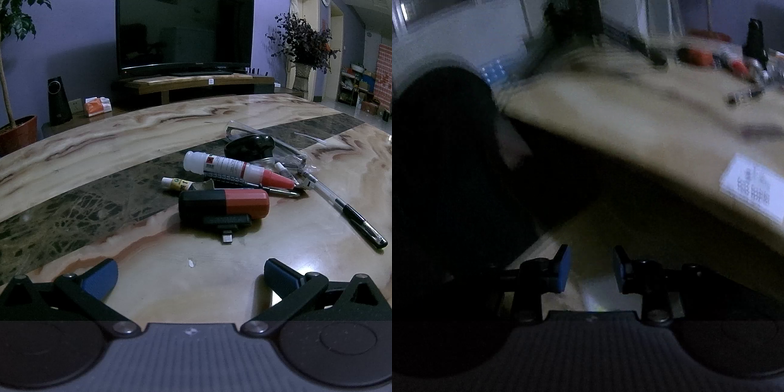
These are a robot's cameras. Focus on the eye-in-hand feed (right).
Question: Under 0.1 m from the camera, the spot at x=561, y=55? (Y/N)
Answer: N

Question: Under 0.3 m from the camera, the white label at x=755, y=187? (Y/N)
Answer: Y

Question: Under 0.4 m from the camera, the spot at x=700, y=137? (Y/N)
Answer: Y

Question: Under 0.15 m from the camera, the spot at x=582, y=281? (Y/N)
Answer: N

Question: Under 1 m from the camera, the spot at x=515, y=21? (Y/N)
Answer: N

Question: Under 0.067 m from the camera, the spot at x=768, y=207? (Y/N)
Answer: N

